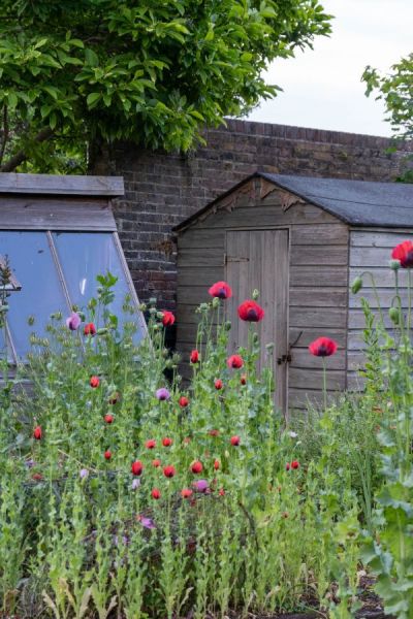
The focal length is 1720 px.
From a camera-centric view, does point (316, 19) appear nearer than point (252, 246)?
No

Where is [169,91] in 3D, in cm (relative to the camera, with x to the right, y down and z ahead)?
(-41, -246, 1935)

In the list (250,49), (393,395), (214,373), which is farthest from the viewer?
(250,49)

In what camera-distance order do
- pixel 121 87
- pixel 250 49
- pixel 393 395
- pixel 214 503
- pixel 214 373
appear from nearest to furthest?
1. pixel 393 395
2. pixel 214 503
3. pixel 214 373
4. pixel 121 87
5. pixel 250 49

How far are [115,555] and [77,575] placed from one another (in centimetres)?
68

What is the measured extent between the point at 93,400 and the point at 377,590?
3.89m

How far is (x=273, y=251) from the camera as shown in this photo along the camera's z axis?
17.8 metres

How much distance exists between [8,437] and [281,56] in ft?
46.0

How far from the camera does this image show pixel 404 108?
23.7 meters

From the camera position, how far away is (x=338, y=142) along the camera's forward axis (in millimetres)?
23598

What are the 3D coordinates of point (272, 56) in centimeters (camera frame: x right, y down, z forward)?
(84, -325, 2204)

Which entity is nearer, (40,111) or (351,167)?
(40,111)

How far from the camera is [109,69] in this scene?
17996mm

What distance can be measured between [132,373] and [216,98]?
9.71 meters

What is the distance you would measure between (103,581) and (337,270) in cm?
1001

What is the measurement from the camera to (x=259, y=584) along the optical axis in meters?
7.31

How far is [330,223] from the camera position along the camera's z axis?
656 inches

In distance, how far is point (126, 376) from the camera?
33.3 feet

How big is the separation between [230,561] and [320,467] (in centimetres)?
83

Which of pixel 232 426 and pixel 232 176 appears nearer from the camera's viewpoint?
pixel 232 426

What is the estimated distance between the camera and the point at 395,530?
5.93 m

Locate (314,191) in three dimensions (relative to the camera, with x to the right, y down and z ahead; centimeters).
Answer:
(110, -121, 1758)

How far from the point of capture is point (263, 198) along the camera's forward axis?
17846mm
